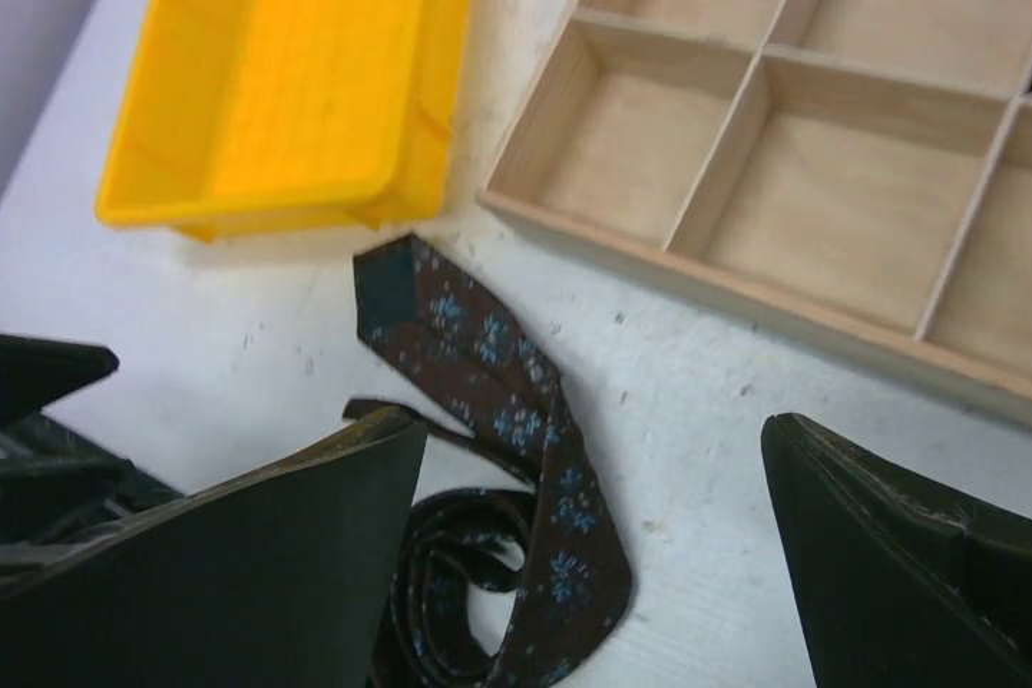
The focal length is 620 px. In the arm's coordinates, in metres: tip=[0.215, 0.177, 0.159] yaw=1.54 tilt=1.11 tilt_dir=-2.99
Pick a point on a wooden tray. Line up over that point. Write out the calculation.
Wooden tray: pixel (797, 156)
Spot straight below the gripper: (711, 447)
Offset right in the image ≈ 0.050 m
Offset up in the image ≈ 0.147 m
Image right, in the arm's axes = (cos(yaw), sin(yaw)) = (cos(1.54), sin(1.54)) = (0.031, 1.000)
Image up, in the arm's axes = (-sin(yaw), cos(yaw)) = (-1.000, 0.031)
Move = offset right · image right + offset up · image up = 0.050 · (0.031, 1.000) + 0.147 · (-1.000, 0.031) = (-0.145, 0.055) m
Target = tip + move = (0.215, 0.177) + (-0.145, 0.055) = (0.070, 0.232) m
Length of the move = √((-0.145)² + 0.055²) = 0.155 m
Lined up before the move (within 0.02 m)? 0.155 ≥ 0.02, so no
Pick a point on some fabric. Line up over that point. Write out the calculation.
Fabric: pixel (439, 328)
Spot straight below the gripper: (711, 447)
Offset right in the image ≈ -0.154 m
Offset up in the image ≈ 0.070 m
Image right, in the arm's axes = (cos(yaw), sin(yaw)) = (cos(1.54), sin(1.54)) = (0.031, 1.000)
Image up, in the arm's axes = (-sin(yaw), cos(yaw)) = (-1.000, 0.031)
Move = offset right · image right + offset up · image up = -0.154 · (0.031, 1.000) + 0.070 · (-1.000, 0.031) = (-0.075, -0.152) m
Target = tip + move = (0.215, 0.177) + (-0.075, -0.152) = (0.140, 0.025) m
Length of the move = √((-0.075)² + (-0.152)²) = 0.169 m
Lined up before the move (within 0.02 m)? 0.169 ≥ 0.02, so no
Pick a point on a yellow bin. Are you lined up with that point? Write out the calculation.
Yellow bin: pixel (283, 132)
Spot straight below the gripper: (711, 447)
Offset right in the image ≈ -0.308 m
Offset up in the image ≈ 0.234 m
Image right, in the arm's axes = (cos(yaw), sin(yaw)) = (cos(1.54), sin(1.54)) = (0.031, 1.000)
Image up, in the arm's axes = (-sin(yaw), cos(yaw)) = (-1.000, 0.031)
Move = offset right · image right + offset up · image up = -0.308 · (0.031, 1.000) + 0.234 · (-1.000, 0.031) = (-0.244, -0.301) m
Target = tip + move = (0.215, 0.177) + (-0.244, -0.301) = (-0.029, -0.124) m
Length of the move = √((-0.244)² + (-0.301)²) = 0.387 m
Lined up (within 0.02 m)? 0.387 ≥ 0.02, so no
